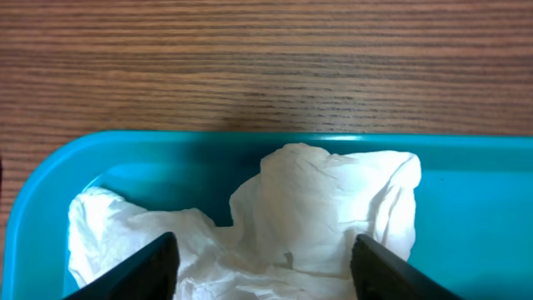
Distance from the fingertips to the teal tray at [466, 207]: 4 inches.
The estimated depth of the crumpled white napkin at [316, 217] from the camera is 4 inches.
